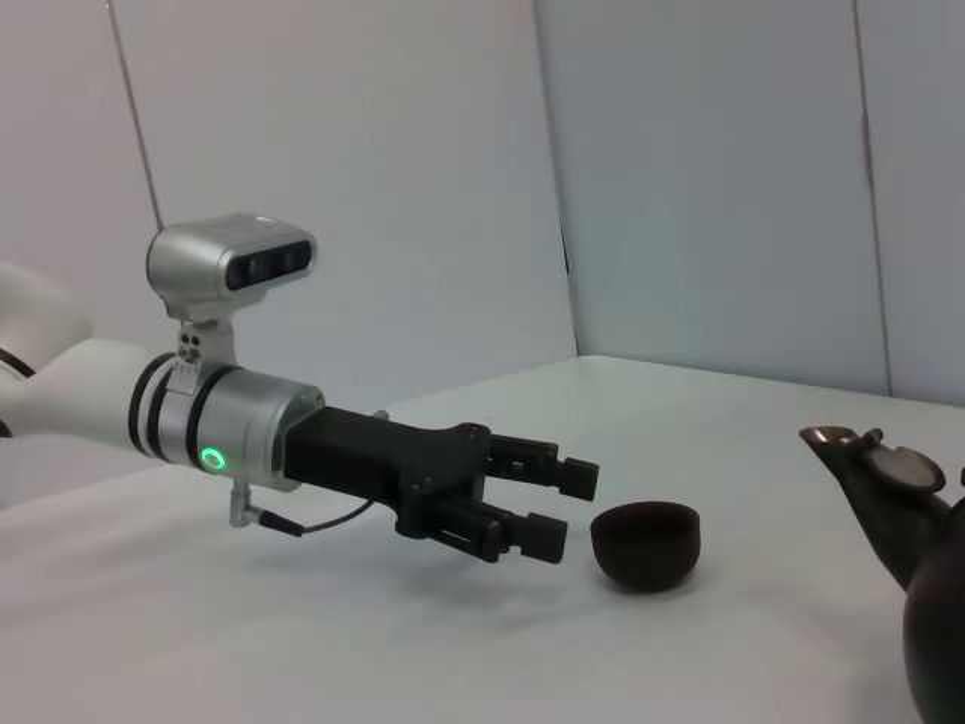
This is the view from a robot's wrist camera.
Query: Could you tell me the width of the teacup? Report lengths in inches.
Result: ~1.9 inches
